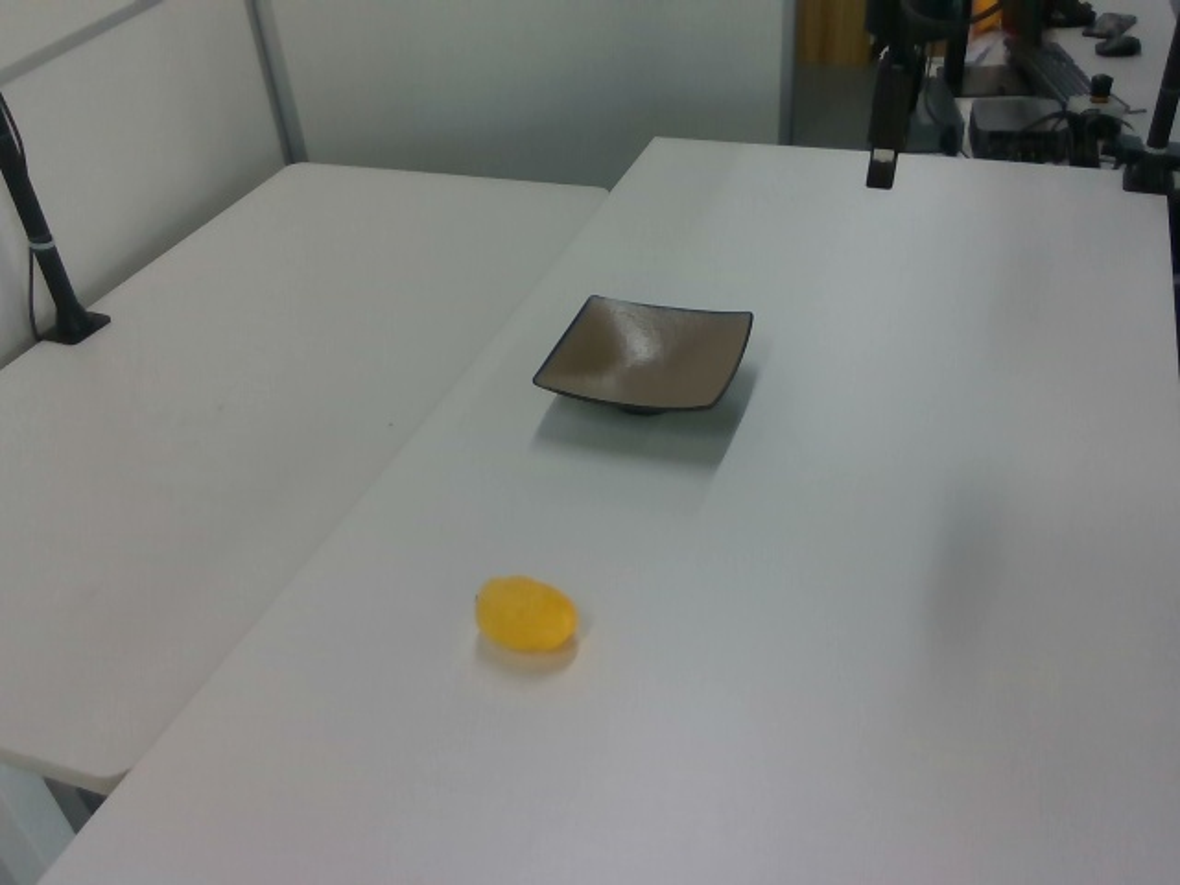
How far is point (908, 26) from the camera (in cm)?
87.2
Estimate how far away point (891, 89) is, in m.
0.871
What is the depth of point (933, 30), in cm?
87.3
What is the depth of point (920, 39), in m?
0.876
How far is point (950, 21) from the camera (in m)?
0.875
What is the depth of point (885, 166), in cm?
91.8
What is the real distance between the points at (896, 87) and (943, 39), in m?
0.059
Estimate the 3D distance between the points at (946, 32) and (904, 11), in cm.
4.0
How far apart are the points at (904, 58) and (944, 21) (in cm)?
3.9
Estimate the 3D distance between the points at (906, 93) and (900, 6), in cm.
6.7
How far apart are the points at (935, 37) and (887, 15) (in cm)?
4.1
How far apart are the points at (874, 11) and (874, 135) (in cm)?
9.6
